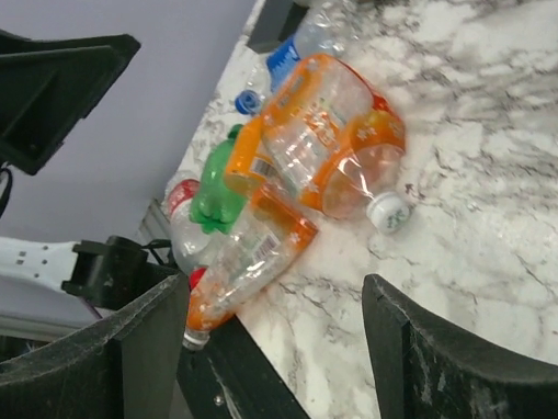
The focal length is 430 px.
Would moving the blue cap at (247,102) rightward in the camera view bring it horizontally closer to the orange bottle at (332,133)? yes
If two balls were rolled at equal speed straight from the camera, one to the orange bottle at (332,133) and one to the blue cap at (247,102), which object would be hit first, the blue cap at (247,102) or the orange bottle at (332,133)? the orange bottle
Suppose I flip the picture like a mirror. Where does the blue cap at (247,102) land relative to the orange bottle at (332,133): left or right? right
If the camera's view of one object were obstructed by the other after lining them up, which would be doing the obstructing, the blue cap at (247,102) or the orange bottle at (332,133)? the orange bottle
